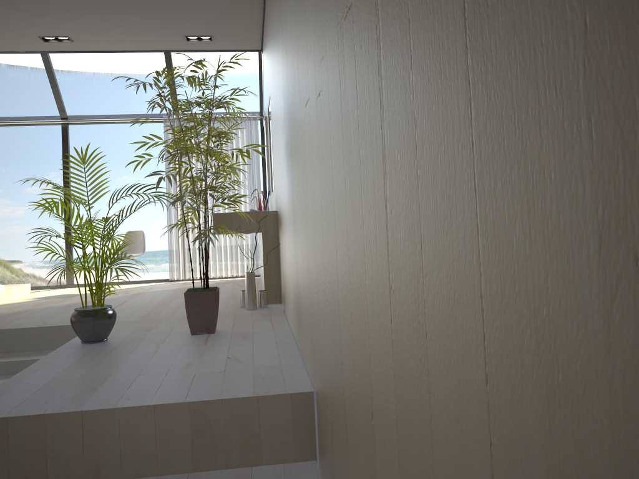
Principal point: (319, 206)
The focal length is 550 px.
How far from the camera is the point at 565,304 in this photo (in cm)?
39

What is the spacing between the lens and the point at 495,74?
49 centimetres

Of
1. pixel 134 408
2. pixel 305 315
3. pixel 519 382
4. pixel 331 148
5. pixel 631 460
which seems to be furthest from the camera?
pixel 305 315

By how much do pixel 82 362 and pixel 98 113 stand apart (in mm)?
15261

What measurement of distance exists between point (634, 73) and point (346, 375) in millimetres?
1183

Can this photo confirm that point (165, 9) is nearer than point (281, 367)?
No

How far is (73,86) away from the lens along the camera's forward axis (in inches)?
645

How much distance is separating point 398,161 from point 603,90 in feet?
1.56

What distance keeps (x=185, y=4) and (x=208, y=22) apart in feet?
1.66

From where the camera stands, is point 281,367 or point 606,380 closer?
point 606,380

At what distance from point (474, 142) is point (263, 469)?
190 centimetres

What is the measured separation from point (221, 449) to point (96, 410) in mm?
486

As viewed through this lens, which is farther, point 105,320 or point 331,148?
point 105,320

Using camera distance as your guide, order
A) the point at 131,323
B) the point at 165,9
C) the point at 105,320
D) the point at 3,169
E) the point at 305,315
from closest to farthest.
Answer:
the point at 305,315, the point at 105,320, the point at 131,323, the point at 165,9, the point at 3,169

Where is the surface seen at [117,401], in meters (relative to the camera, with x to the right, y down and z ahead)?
(-0.77, 0.75, 2.12)

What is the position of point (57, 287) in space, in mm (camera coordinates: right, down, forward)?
(-3233, 1007, 6823)

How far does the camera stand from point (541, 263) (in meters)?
0.42

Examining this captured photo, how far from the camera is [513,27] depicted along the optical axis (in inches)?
17.7

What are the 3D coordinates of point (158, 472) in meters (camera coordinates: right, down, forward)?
(-0.60, 0.99, 2.06)

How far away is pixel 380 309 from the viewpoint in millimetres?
964

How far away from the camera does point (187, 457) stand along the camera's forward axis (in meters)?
2.07

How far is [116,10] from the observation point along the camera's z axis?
17.1 feet

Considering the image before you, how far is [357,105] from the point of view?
42.9 inches
